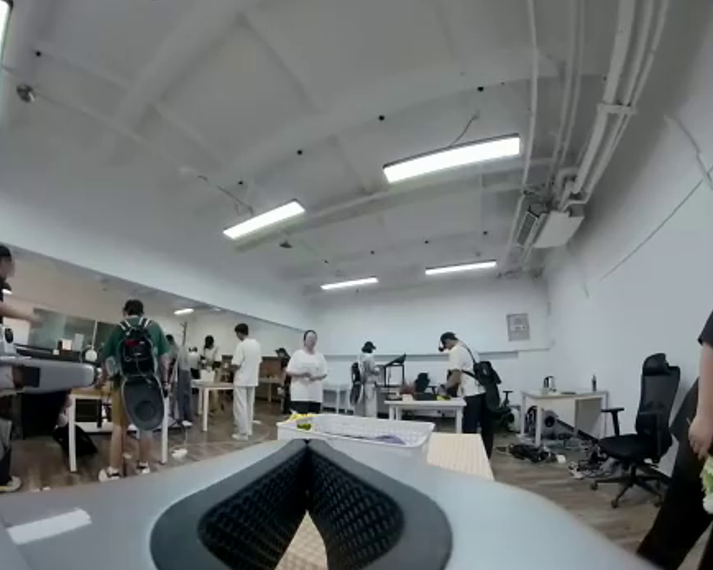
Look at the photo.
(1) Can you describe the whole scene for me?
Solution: This is a large white-walled room with a wooden-looking floor, exposed pipes and long bright ceiling lights. Several people are standing around white tables, some of them wearing backpacks. Dark gripper jaws with a textured surface fill the bottom of the view, with a table just beyond them.
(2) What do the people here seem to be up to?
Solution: They seem to be working or practising at separate tables, though the exact task isn't clear.
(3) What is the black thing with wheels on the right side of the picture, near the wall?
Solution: It is a black office chair.
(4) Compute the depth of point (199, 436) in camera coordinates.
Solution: 2.63 metres.
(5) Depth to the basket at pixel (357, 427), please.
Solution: 0.70 metres.
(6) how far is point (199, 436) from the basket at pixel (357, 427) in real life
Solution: 3.33 metres.
